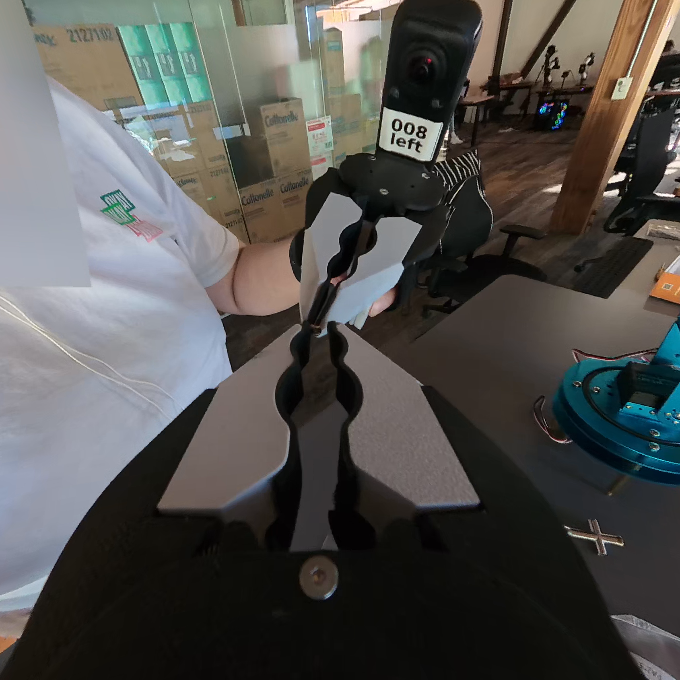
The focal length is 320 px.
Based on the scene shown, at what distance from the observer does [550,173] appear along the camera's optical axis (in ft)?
15.716

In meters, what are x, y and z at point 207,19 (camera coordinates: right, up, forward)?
(-1.494, 3.563, 3.678)

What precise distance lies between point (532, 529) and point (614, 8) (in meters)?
7.623

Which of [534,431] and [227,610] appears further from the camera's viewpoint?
[534,431]

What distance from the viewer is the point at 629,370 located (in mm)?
287

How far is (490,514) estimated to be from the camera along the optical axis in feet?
0.207

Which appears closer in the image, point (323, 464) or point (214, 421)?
point (214, 421)

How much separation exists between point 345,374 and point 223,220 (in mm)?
2587

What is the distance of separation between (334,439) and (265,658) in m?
0.338

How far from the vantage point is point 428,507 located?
0.064m

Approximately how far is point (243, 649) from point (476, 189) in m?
2.099

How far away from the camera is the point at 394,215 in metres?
0.214

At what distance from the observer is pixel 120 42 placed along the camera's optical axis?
1.746 meters

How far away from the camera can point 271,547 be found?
280 millimetres

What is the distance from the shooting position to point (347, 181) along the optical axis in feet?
0.704

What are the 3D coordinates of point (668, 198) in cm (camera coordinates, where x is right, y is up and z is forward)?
(191.1, 82.1, 203.3)

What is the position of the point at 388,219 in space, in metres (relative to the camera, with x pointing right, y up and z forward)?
(0.029, 0.074, 0.204)

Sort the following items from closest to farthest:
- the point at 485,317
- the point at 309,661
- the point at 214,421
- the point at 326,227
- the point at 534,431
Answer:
the point at 309,661 → the point at 214,421 → the point at 326,227 → the point at 534,431 → the point at 485,317

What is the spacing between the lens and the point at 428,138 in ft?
0.704

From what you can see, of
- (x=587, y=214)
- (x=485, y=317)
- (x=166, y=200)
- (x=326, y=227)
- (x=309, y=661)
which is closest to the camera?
(x=309, y=661)

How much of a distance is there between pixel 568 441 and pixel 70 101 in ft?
1.826

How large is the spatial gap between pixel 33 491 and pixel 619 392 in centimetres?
46.9

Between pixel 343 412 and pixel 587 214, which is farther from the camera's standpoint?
pixel 587 214
